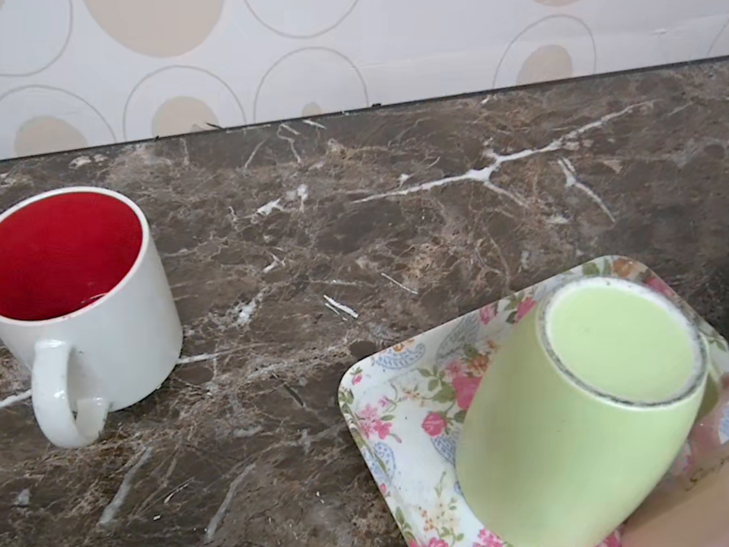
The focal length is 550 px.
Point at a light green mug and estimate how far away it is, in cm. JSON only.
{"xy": [588, 397], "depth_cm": 18.2}
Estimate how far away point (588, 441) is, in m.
0.19
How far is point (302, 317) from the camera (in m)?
0.34
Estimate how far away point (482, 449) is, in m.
0.24
